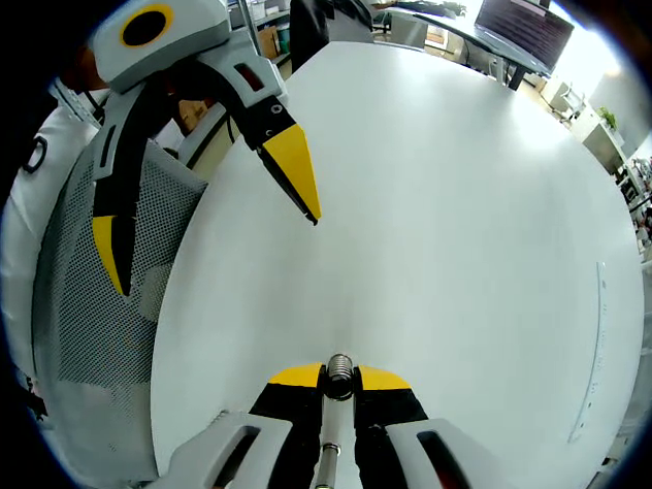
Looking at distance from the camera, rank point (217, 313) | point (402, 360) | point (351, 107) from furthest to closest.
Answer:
1. point (351, 107)
2. point (217, 313)
3. point (402, 360)

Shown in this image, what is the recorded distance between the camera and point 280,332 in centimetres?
15.4

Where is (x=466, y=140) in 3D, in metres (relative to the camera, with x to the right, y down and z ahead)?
(0.173, -0.135, 0.211)

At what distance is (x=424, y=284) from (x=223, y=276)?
167 millimetres

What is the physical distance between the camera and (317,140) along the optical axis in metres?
0.219

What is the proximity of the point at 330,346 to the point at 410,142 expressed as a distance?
0.216 m

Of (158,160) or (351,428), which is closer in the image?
(351,428)

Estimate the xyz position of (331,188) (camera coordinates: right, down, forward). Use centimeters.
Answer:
(0.5, -5.1, 19.5)

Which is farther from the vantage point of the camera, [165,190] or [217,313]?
[165,190]

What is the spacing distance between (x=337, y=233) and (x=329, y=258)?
22 mm

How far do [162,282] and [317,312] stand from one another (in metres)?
0.186

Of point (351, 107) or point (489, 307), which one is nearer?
point (489, 307)

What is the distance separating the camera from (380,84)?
261 millimetres

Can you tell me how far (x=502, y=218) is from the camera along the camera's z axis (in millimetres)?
172

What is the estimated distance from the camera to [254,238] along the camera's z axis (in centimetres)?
18.4

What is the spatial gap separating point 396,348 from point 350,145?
0.195 metres

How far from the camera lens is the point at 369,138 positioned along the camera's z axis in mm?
215

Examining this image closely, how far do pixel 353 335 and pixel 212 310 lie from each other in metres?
0.120

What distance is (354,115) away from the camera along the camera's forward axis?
0.763ft

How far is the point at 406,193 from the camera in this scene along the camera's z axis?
187 mm

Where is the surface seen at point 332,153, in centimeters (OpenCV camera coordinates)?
(0.6, -9.4, 21.0)

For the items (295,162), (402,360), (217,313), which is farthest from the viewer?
(217,313)

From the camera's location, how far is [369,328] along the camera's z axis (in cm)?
15.0
